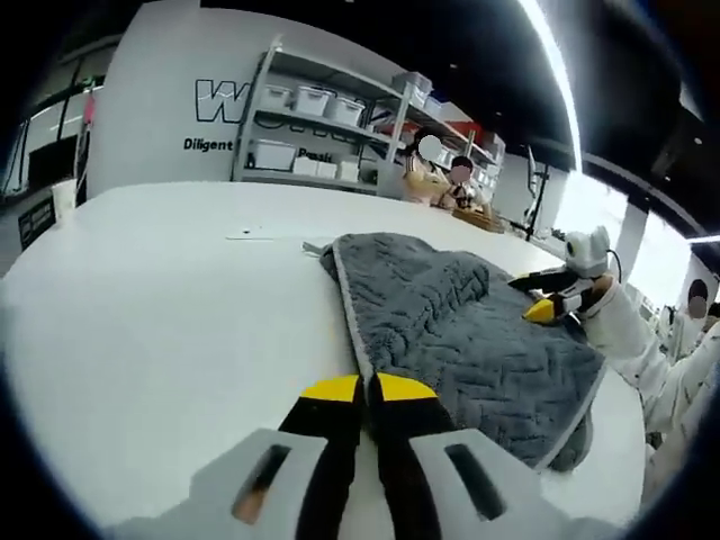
> camera to the spot at (492, 146) longer than camera to the spot at (413, 87)?
yep
> camera to the spot at (221, 144) longer than camera to the spot at (416, 122)?
nope
> camera to the spot at (518, 169) longer than camera to the spot at (351, 97)?
yep
